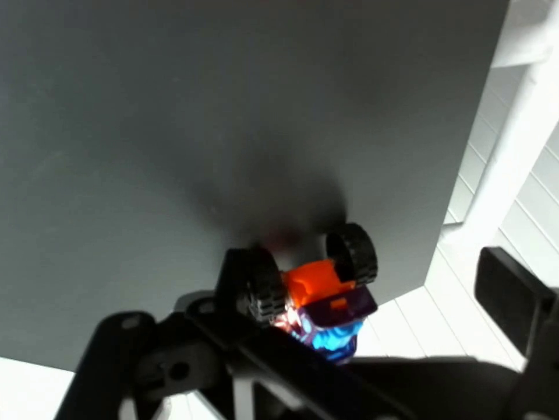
Say the depth of the spot at (73, 233). (in metres) Round it.
=> ~0.12 metres
Please compute the straight-line distance between the car at pixel (322, 297) and the spot at (208, 197). (in metres) Round it.
=> ~0.06 metres
Checking: how far is the car at pixel (322, 297) from my camera right now? (in metres) Round it.
=> ~0.16 metres
what is distance of the spot at (409, 92) to the camera
(in metres) Round it.
=> ~0.12 metres
Along the viewing direction, how far away is the spot at (298, 34)? (in metres) Round it.
=> ~0.10 metres
Could you check which is nearer to the camera, the spot at (218, 100) or the spot at (208, 197)?
=> the spot at (218, 100)
Depth to the spot at (158, 289), please. (in metres) Round it.
=> ~0.17 metres
Depth reading at the spot at (484, 210)? (in metres) Round it.
=> ~0.23 metres
